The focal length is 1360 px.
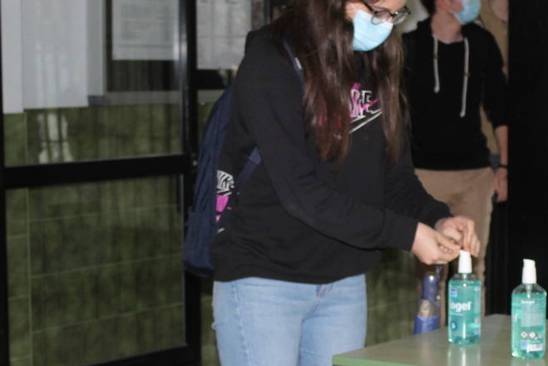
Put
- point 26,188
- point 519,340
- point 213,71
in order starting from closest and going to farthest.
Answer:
point 519,340, point 26,188, point 213,71

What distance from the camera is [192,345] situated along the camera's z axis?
4852mm

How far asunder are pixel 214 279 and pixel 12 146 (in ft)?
5.65

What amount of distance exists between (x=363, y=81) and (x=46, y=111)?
1.90m

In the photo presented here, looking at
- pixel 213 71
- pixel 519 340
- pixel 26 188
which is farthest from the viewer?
pixel 213 71

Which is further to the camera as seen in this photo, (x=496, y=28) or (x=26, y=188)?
(x=496, y=28)

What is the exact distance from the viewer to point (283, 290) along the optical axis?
276 centimetres

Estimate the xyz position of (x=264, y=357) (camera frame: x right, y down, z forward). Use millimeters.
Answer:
(-19, 354, 2770)

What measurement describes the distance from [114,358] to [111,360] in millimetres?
36

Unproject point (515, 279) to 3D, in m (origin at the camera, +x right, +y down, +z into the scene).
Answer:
(0.56, 0.22, 3.11)

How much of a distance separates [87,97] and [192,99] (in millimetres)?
398

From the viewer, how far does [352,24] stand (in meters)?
2.73

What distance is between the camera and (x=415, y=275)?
19.8ft

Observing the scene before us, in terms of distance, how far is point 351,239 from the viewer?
263 cm

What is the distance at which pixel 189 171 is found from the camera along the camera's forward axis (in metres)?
4.85

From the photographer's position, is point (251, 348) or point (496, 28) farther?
point (496, 28)

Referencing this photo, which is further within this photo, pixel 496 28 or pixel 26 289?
pixel 496 28

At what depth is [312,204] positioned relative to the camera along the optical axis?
8.58 feet

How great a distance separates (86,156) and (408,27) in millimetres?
1894

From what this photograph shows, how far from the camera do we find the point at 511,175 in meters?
3.17

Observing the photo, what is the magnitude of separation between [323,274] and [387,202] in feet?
0.88

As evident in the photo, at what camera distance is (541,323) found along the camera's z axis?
246 cm

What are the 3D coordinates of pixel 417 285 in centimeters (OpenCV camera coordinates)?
(64, 46, 603)
